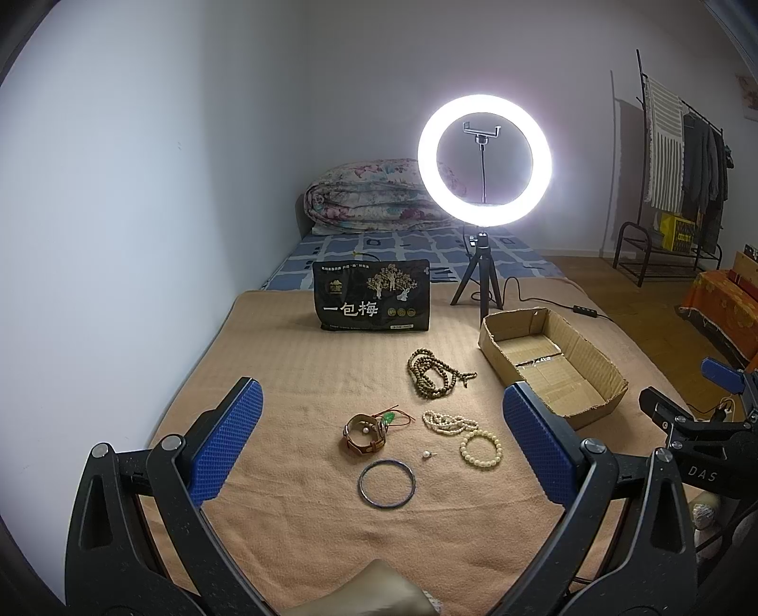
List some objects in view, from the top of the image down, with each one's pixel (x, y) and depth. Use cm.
- floral quilt: [390, 194], 123.5 cm
- ring light: [480, 215], 52.5 cm
- black snack bag: [350, 294], 58.1 cm
- cardboard box: [538, 347], 50.1 cm
- brown bead necklace: [422, 360], 49.8 cm
- white bead bracelet: [446, 424], 37.3 cm
- brown bracelet: [378, 425], 37.1 cm

